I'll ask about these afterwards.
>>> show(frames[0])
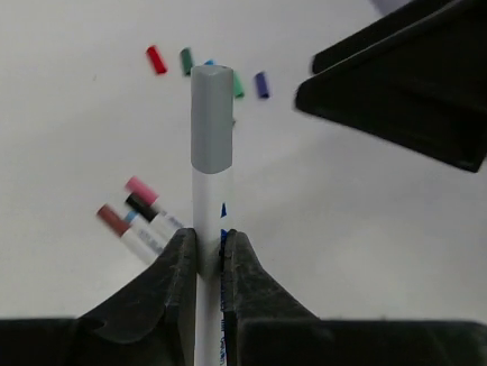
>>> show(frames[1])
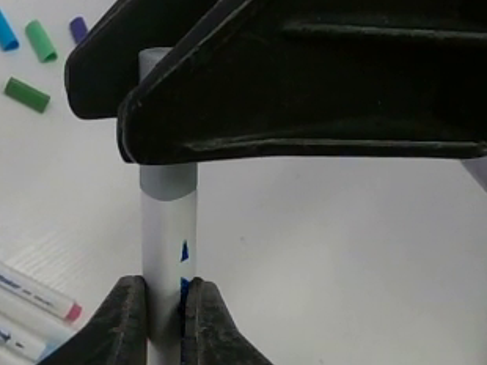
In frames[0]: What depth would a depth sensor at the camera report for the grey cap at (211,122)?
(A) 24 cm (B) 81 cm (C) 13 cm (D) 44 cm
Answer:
C
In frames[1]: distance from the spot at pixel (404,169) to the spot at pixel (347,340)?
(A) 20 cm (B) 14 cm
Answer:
A
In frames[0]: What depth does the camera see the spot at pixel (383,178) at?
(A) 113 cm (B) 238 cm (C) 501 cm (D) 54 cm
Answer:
D
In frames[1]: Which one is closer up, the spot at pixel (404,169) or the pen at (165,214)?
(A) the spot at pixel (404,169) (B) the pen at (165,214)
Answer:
B
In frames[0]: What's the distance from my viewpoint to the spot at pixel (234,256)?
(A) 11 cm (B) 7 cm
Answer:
A
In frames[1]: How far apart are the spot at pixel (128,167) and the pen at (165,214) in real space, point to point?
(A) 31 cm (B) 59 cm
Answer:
A
